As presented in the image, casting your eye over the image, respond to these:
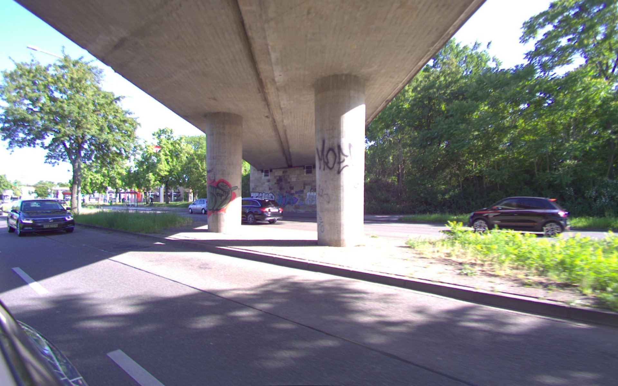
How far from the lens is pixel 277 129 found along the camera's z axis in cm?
1568

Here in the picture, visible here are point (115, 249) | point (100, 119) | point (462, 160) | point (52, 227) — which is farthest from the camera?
point (462, 160)

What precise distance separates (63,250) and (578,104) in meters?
25.4

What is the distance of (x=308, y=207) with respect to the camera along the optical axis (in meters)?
30.3

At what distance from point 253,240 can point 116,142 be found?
1780 cm

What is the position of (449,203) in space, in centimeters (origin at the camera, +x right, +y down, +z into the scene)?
(1113, 84, 2467)

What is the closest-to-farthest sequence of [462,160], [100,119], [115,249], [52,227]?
[115,249] → [52,227] → [100,119] → [462,160]

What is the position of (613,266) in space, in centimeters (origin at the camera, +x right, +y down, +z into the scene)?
(445, 105, 462)

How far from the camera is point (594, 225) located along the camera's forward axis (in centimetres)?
1149

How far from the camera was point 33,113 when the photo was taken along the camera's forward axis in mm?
20699

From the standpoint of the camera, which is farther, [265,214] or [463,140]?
[463,140]

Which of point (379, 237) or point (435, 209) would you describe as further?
point (435, 209)

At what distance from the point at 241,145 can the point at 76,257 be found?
6.34 m

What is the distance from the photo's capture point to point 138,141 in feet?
78.5

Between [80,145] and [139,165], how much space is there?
38.9m

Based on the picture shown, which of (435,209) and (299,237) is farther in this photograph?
(435,209)

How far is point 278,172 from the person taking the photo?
3327 cm

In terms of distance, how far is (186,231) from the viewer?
12.5 m

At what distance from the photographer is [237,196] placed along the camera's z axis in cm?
1199

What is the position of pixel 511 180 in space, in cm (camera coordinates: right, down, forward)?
(1496, -82, 2320)

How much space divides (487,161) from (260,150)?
19554 millimetres

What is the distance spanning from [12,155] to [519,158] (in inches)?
1434

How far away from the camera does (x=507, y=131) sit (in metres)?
20.9
